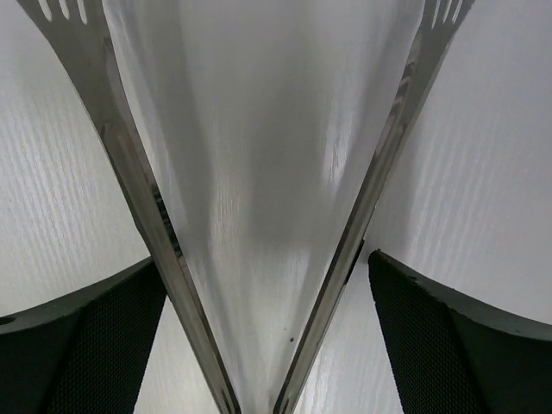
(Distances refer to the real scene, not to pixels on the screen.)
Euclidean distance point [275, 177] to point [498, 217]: 9.6 cm.
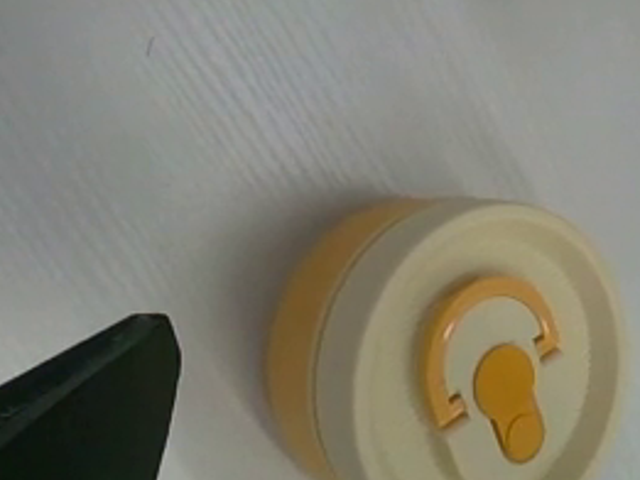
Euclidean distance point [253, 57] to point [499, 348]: 12.7 cm.
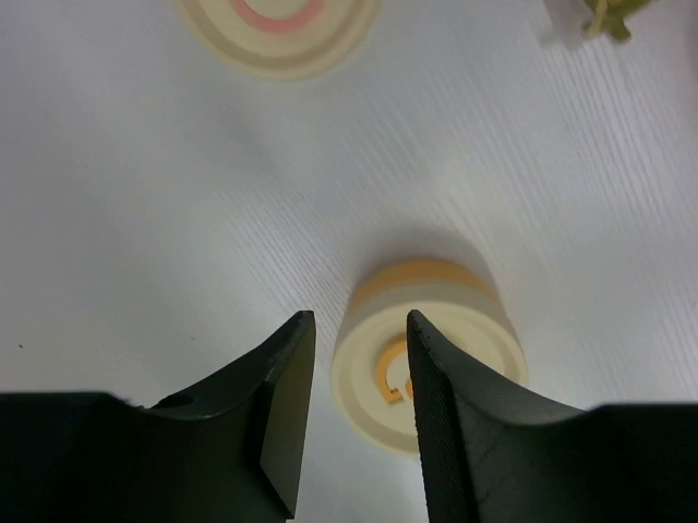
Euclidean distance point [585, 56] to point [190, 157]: 24.2 cm.
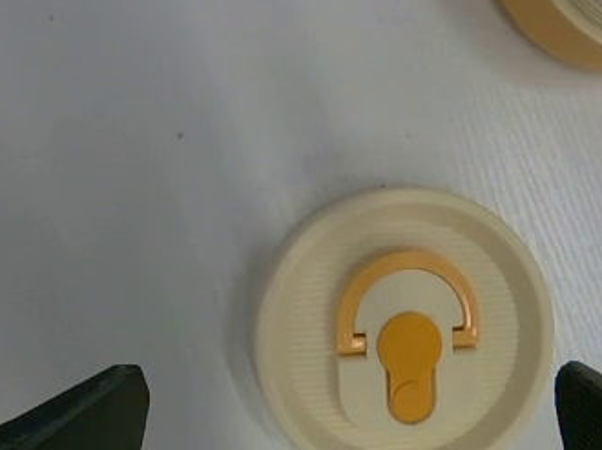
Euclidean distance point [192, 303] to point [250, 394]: 4.2 cm.
